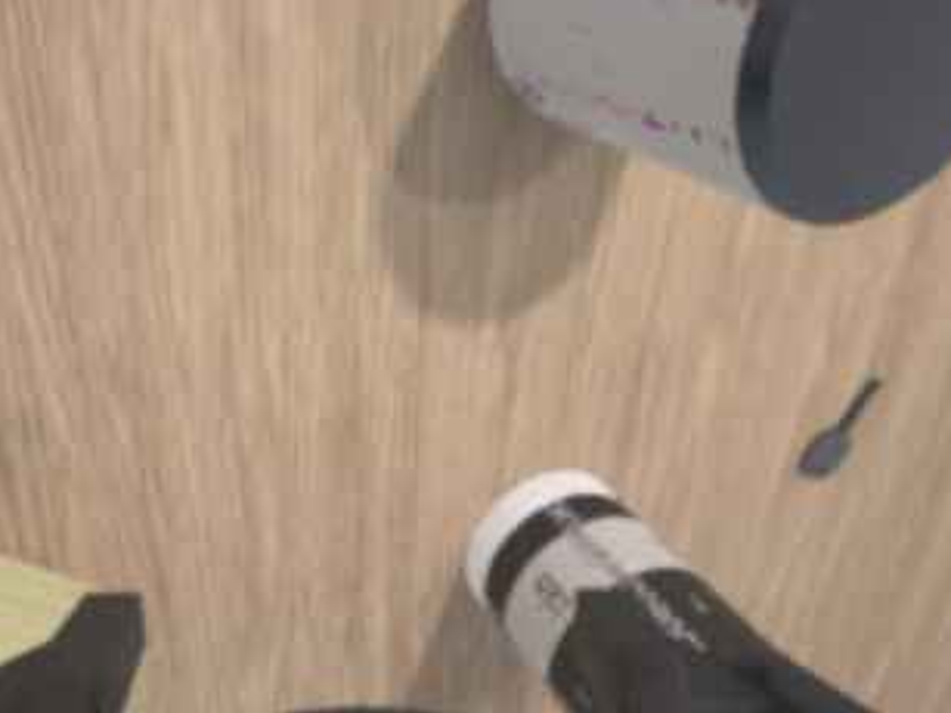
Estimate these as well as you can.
(1) Give the straight-line distance between the bottle and the tool tip. Use inches.
Solution: ~8.0 inches.
(2) how far is the key in front of gripper along the direction its pointing
Use inches.
Solution: ~10.2 inches.
(3) Horizontal alignment with the key requires moving which way, left or right?
Solution: Right.
